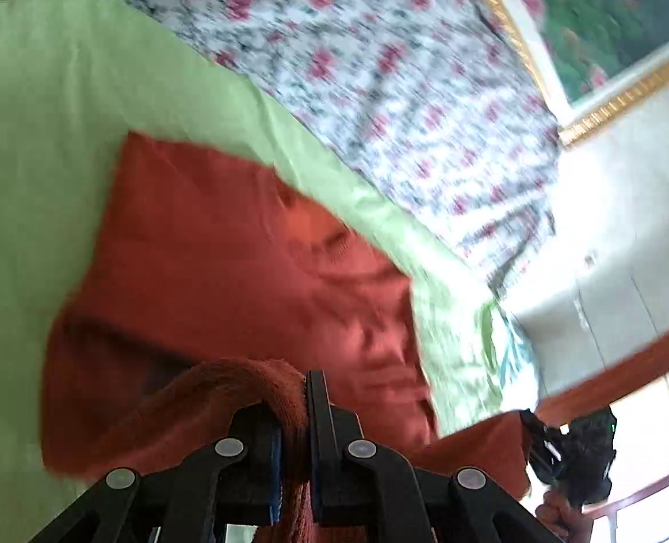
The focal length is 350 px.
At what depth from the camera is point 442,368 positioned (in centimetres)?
61.1

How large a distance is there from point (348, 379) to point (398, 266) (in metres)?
0.270

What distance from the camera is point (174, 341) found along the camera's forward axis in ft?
0.825

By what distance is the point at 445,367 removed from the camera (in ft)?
2.033

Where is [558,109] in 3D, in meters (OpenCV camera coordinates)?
(0.598, -0.424, 0.728)

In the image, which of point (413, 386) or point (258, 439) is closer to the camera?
point (258, 439)

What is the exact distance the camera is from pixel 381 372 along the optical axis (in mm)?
450

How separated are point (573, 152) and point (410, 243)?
66.7 cm

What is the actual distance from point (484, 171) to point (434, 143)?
6.40 inches

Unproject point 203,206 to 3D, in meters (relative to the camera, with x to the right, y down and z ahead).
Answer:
(-0.130, -0.067, 0.338)

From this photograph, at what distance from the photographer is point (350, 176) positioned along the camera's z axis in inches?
22.59

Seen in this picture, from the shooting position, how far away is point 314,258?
463 millimetres

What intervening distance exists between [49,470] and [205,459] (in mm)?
175

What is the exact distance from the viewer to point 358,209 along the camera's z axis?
1.940 ft

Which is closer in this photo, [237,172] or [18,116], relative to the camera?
[18,116]

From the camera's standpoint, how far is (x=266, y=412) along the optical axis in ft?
0.320

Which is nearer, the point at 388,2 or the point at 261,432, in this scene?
the point at 261,432
